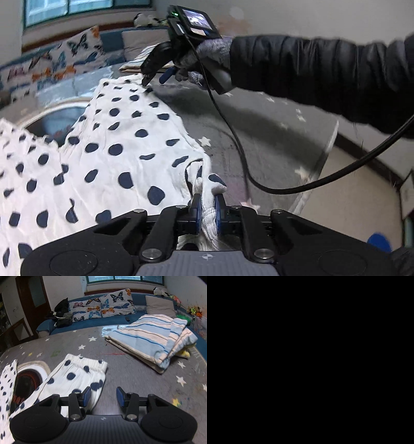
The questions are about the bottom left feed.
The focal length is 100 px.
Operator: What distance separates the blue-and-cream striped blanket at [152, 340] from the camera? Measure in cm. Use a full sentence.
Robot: The image puts the blue-and-cream striped blanket at [152, 340] at a depth of 19.7 centimetres.
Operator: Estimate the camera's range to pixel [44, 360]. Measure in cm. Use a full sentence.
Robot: The distance from the camera to pixel [44, 360] is 28.3 centimetres.
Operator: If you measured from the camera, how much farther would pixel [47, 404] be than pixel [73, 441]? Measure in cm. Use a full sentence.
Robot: Along the viewing axis, pixel [47, 404] lies beyond pixel [73, 441] by 3.5 centimetres.
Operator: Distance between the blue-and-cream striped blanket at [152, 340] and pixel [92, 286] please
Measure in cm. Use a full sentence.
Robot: The vector from the blue-and-cream striped blanket at [152, 340] to pixel [92, 286] has a length of 245.5 centimetres.
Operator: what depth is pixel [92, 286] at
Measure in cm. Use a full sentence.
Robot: In camera coordinates, pixel [92, 286] has a depth of 174.0 centimetres.
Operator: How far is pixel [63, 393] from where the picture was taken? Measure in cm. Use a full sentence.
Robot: The distance between the lens and pixel [63, 393] is 18.0 centimetres.
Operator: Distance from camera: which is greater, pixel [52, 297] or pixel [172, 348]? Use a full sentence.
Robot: Of the two, pixel [52, 297] and pixel [172, 348], the farther is pixel [52, 297].
